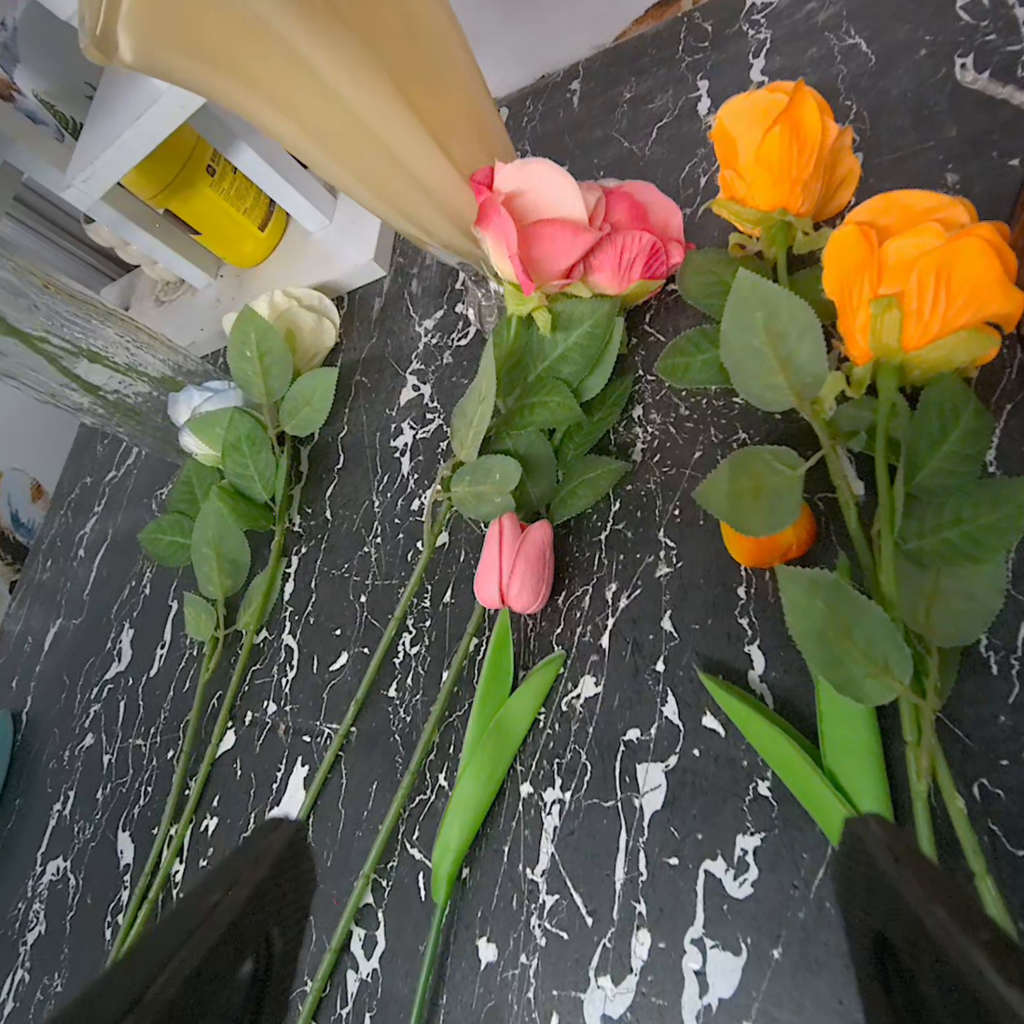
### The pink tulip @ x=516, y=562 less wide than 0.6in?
nope

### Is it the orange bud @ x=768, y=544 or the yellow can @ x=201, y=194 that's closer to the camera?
the orange bud

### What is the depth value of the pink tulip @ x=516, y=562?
approximately 292mm

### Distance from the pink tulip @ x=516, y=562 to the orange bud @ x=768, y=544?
approximately 114mm

